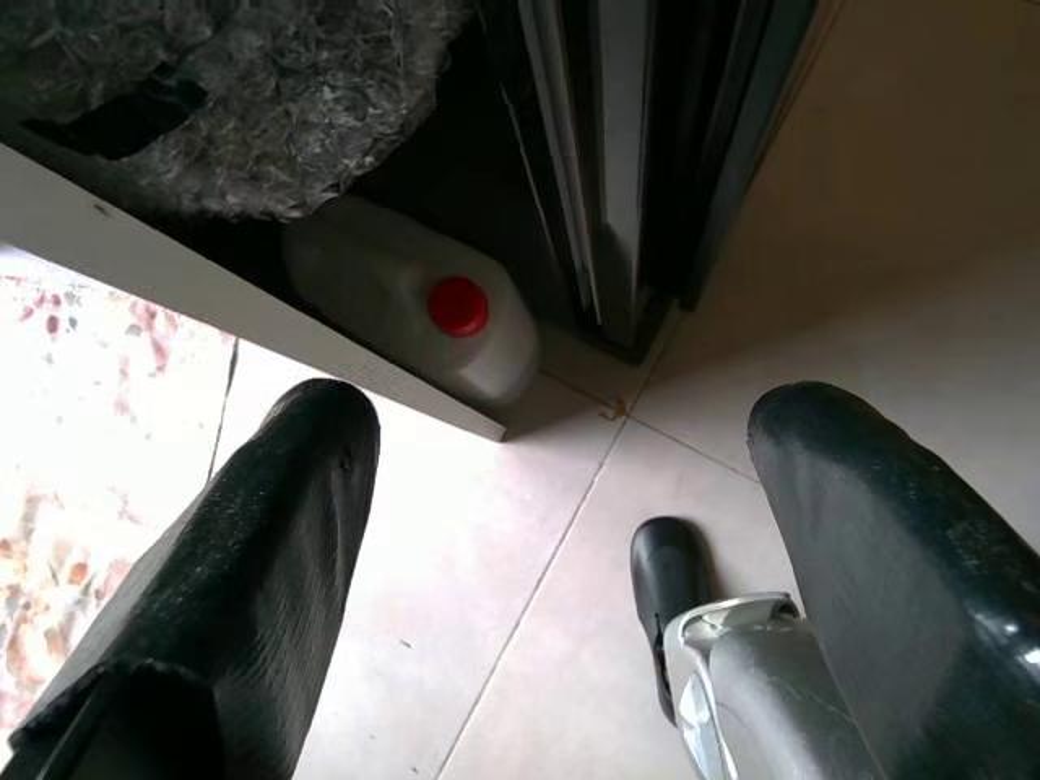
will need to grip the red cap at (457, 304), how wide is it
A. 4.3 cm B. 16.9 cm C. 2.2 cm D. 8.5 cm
A. 4.3 cm
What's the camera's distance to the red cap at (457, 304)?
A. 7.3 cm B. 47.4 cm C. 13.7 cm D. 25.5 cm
B. 47.4 cm
